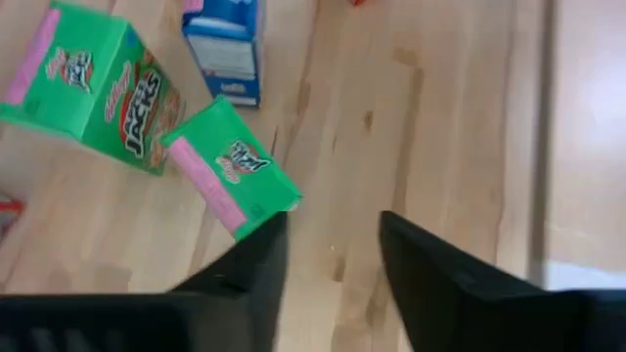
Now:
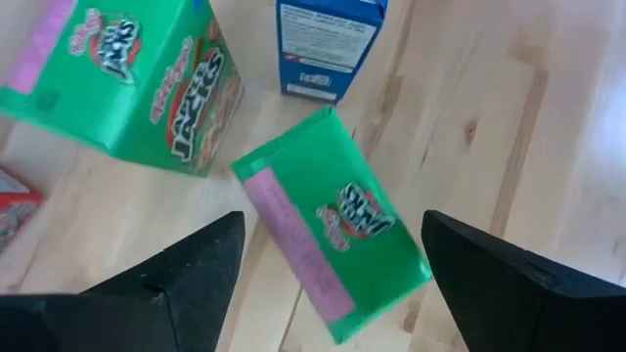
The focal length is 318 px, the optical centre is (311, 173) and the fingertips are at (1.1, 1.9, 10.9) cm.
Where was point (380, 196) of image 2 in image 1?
[261, 149]
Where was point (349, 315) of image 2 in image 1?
[243, 224]
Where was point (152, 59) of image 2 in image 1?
[102, 75]
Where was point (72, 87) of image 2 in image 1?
[49, 97]
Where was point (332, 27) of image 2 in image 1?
[225, 47]
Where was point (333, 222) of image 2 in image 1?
[227, 166]
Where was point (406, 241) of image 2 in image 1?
[278, 174]
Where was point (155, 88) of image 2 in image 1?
[106, 95]
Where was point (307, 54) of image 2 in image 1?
[219, 68]
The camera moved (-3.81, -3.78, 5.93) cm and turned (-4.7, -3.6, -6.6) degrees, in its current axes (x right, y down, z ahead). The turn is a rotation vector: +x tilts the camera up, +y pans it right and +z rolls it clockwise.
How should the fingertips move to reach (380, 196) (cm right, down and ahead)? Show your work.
Match in image 1: (261, 149)
Lens distortion: small
With the camera's turn undone = (261, 149) rotated by (4.7, 3.6, 6.6) degrees = (285, 118)
Parallax in x = 285 - 380 = -95 px
Pixels from centre = 285 - 311 = -26 px
Depth = (focal length * move right - pixels from centre * move ahead) / parallax = (318 * (-3.81) - (-26) * 5.93) / (-95) = (-1211.58 - (-154.18)) / (-95) = -1057.4 / (-95) = 11.1 cm
Right of the camera = (x - centre x) * depth / focal length = (380 - 311) * 11.1 / 318 = 2.4 cm
Down from the camera = (y - centre y) * depth / focal length = (196 - 173) * 11.1 / 318 = 0.8 cm
Offset = (right, down, depth) - fingertips = (2.4, 0.8, 11.1) - (1.1, 1.9, 10.9) = (1.3, -1.1, 0.2) cm
Would closing now pinch that exact spot? maybe
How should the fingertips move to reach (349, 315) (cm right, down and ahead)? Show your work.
Match in image 1: (243, 224)
Lens distortion: small
With the camera's turn undone = (243, 224) rotated by (4.7, 3.6, 6.6) degrees = (260, 190)
Parallax in y = 190 - 315 = -125 px
Pixels from centre = 190 - 173 = 17 px
Depth = (focal length * move down - pixels from centre * move ahead) / parallax = (318 * (-3.78) - 17 * 5.93) / (-125) = (-1202.04 - 100.81) / (-125) = -1302.85 / (-125) = 10.4 cm
Right of the camera = (x - centre x) * depth / focal length = (349 - 311) * 10.4 / 318 = 1.2 cm
Down from the camera = (y - centre y) * depth / focal length = (315 - 173) * 10.4 / 318 = 4.6 cm
Offset = (right, down, depth) - fingertips = (1.2, 4.6, 10.4) - (1.1, 1.9, 10.9) = (0.1, 2.7, -0.5) cm
Would closing now pinch that exact spot? no
